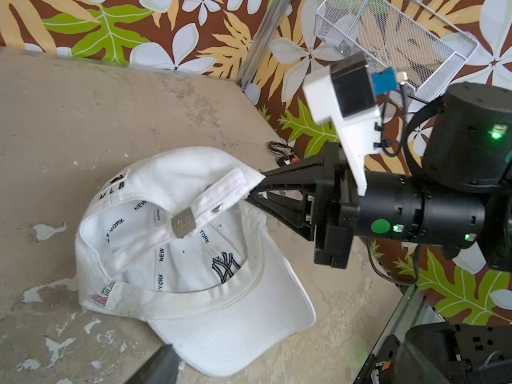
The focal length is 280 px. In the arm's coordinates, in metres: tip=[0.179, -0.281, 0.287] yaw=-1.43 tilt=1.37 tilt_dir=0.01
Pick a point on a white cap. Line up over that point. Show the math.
White cap: pixel (238, 324)
Where the gripper would land: below the image
Gap right in the image ~ 0.070 m
Gap up in the image ~ 0.127 m
Image right, in the arm's axes = (cos(yaw), sin(yaw)) = (cos(-1.43), sin(-1.43)) = (0.140, -0.990)
Image up, in the arm's axes = (-sin(yaw), cos(yaw)) = (0.990, 0.140)
Move = gap right * image right + gap up * image up = 0.070 * (0.140, -0.990) + 0.127 * (0.990, 0.140) = (0.136, -0.052) m
Target = tip + move = (0.179, -0.281) + (0.136, -0.052) = (0.315, -0.333) m
Distance to move = sqrt(0.136**2 + (-0.052)**2) = 0.146 m
Lined up to begin with (within 0.02 m)? 0.146 >= 0.02, so no
